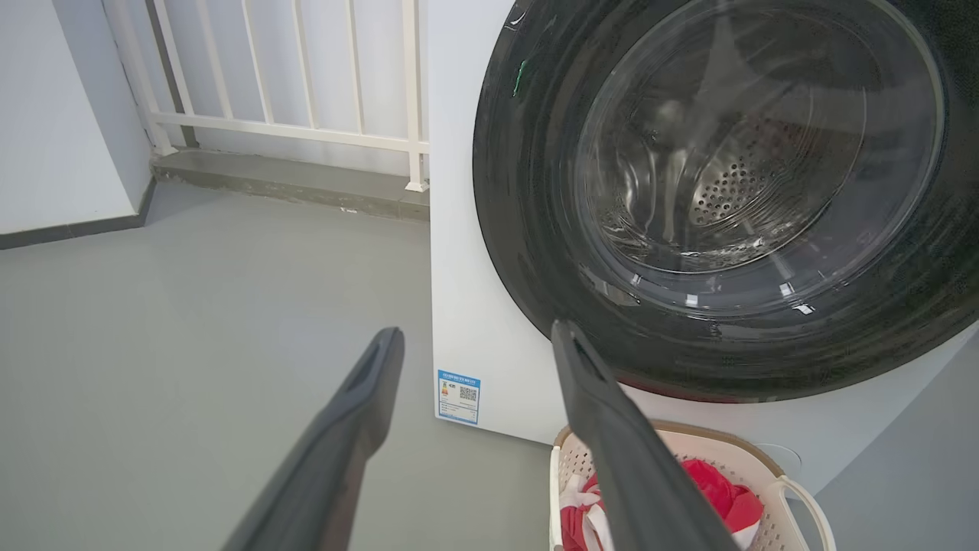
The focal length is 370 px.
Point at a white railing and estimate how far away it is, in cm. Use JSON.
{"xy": [409, 144], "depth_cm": 107.8}
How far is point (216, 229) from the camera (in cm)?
106.1
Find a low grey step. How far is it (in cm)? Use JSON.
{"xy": [294, 180], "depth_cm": 116.8}
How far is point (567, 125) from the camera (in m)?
0.330
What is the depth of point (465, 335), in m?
0.475
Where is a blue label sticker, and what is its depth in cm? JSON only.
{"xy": [456, 389], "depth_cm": 53.1}
